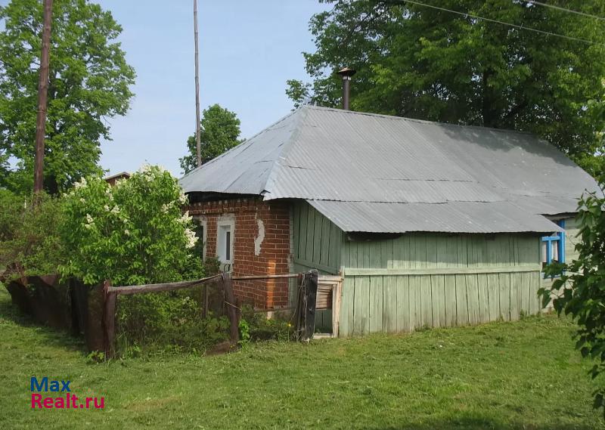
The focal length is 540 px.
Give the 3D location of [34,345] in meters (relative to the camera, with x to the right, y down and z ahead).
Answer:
(-4.40, 2.15, 8.80)

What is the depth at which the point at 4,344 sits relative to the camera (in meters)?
8.75

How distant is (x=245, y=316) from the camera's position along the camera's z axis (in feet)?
28.1

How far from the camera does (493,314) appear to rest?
10.4 meters

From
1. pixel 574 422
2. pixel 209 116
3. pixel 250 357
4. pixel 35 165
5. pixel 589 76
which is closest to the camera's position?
pixel 574 422

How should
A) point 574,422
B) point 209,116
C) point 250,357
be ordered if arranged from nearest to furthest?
point 574,422, point 250,357, point 209,116

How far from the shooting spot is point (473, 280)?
10.3 meters

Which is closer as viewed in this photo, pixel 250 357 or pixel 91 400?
pixel 91 400

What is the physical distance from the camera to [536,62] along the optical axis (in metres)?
18.2

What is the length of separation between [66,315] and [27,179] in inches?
782

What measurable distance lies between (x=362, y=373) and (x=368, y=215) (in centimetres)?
338

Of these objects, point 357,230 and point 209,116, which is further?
point 209,116

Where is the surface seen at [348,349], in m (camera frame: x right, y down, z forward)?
(0.69, 2.04, 8.13)

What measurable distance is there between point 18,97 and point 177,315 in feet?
80.7

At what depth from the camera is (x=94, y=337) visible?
7.64 m

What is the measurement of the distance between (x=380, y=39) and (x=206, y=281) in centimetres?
1950

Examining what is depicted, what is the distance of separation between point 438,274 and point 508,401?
4.35m

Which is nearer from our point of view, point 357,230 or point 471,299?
point 357,230

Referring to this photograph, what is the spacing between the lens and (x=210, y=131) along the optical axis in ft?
122

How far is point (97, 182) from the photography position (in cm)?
877

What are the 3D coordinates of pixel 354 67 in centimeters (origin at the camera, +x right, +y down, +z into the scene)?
(237, -676, 2459)

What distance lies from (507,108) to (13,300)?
18.5 m

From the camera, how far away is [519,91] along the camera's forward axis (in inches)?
793
